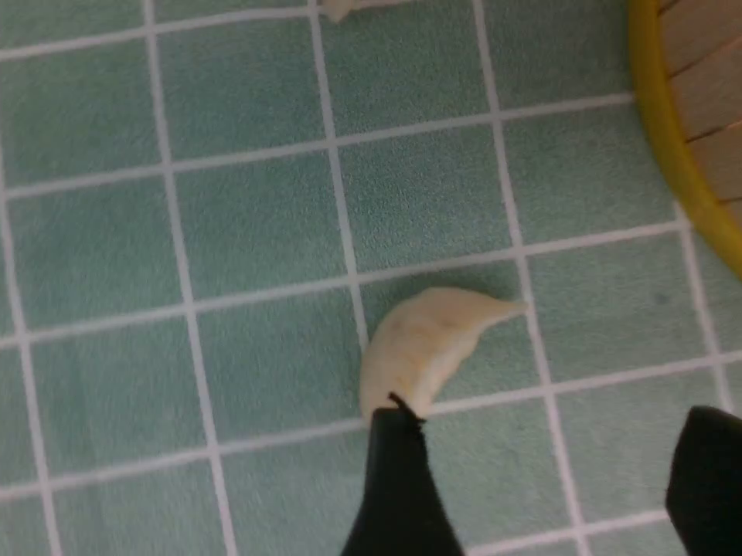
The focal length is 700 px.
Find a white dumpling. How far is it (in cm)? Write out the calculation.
Position in the image: (426, 337)
Opposite edges: (361, 410), (476, 292)
Span in the image = √((476 - 361)² + (410 - 292)²) = 165 px
Real span ≈ 4.6 cm
Depth = focal length × real span / span in the image = 700 × 4.6 / 165 = 19.5 cm
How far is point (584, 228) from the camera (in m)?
0.20
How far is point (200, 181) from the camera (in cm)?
20.3
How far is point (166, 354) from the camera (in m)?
0.20
